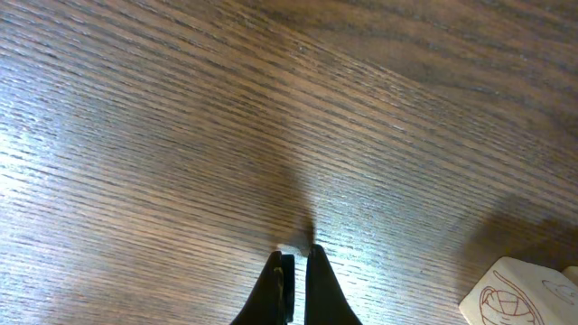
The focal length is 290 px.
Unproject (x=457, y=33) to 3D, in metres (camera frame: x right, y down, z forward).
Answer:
(0.044, -0.034, 0.076)

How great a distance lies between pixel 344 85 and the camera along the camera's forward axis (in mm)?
79

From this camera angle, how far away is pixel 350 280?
0.358ft

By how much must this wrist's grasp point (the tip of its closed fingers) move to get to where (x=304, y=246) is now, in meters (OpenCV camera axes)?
(0.006, -0.005, 0.006)

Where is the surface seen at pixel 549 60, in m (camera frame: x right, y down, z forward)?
(0.072, -0.028, 0.080)

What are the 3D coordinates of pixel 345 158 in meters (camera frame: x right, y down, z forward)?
(0.017, -0.001, 0.088)

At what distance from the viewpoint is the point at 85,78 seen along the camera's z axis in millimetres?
74

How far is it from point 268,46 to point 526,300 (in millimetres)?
116

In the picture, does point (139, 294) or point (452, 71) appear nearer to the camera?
point (452, 71)

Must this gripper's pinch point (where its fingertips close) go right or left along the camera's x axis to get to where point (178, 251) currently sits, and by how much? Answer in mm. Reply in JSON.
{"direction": "left", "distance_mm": 36}

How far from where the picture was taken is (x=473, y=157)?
0.091 m

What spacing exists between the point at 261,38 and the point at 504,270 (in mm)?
117

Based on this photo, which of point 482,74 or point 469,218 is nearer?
point 482,74

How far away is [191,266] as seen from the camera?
0.101 meters

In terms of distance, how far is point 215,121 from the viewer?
8.1cm

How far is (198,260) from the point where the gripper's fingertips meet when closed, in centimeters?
3.1

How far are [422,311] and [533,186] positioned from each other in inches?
2.50

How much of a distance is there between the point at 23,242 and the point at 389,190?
118 mm

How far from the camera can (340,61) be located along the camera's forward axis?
77mm

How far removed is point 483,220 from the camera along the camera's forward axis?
102 millimetres

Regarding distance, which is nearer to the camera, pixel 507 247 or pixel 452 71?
pixel 452 71

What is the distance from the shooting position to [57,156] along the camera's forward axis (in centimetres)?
8.2

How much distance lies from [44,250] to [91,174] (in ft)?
0.113

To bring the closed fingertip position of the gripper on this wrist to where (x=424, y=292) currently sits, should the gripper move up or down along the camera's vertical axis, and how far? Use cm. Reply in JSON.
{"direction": "down", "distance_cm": 1.8}
